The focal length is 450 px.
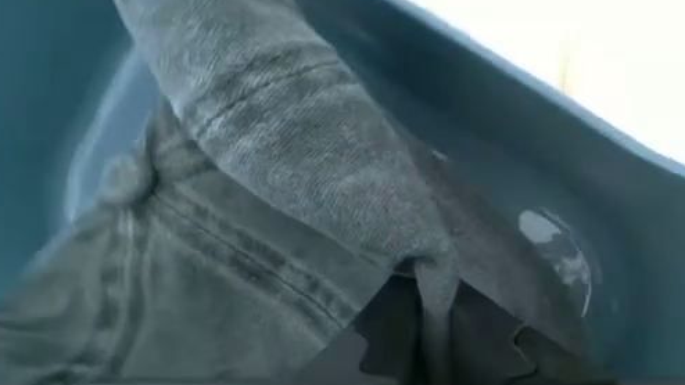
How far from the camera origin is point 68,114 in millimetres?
216

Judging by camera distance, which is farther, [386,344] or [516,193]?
[516,193]

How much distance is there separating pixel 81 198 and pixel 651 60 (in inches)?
9.85

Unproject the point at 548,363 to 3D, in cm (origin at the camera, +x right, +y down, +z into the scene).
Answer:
(2.9, 2.4, 5.9)

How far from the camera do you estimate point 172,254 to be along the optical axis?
15.9 centimetres

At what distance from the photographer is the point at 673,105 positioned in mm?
156

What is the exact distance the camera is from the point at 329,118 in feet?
0.34

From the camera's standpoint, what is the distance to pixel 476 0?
0.17 m

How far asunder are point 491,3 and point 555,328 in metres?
0.12

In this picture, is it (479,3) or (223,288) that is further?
(479,3)

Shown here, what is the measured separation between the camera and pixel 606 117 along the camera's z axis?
163 mm

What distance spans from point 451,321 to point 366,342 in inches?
0.82

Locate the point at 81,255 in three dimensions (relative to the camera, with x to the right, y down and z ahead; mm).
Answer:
(-97, 24, 175)

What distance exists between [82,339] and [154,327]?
0.03m

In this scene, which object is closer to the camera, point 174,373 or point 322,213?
point 322,213

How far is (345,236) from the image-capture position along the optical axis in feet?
0.33

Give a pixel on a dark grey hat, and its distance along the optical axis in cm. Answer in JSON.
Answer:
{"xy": [217, 295], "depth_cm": 15.0}

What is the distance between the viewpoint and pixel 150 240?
16.3cm
